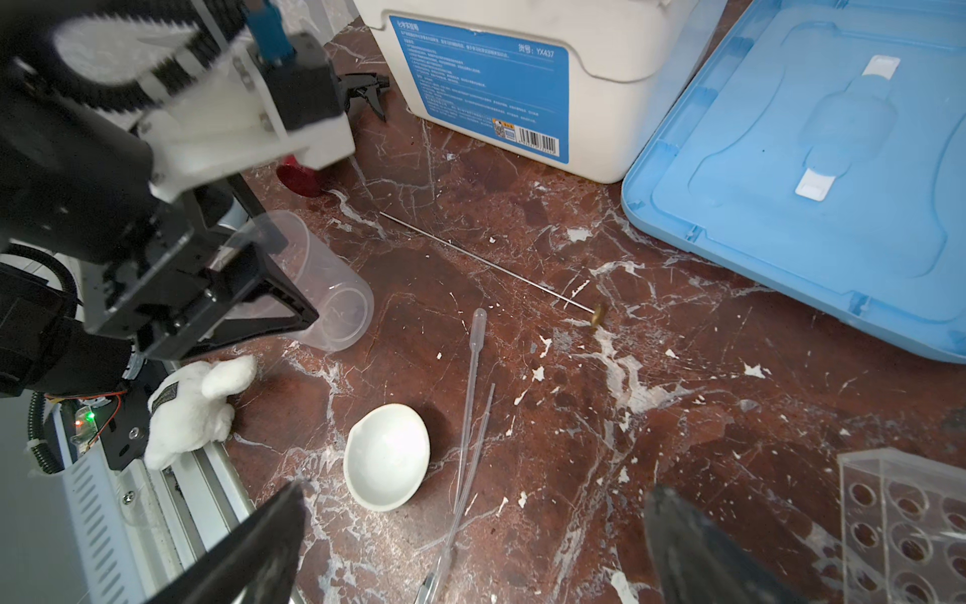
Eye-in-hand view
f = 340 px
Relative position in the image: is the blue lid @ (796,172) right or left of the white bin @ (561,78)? right
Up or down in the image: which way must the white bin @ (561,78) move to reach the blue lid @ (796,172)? down
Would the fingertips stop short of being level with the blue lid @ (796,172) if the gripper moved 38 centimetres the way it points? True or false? false
